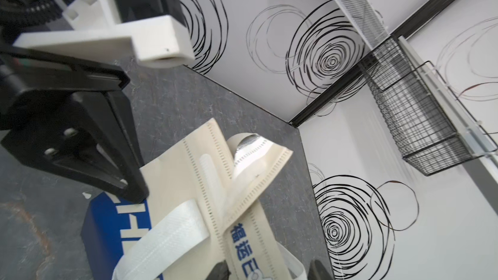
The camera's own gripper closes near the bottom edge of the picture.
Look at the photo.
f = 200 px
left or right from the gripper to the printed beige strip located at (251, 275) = left
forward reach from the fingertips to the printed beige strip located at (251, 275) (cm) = 1.8
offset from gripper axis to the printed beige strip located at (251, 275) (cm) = 1.2 to the left, then 3.0 down
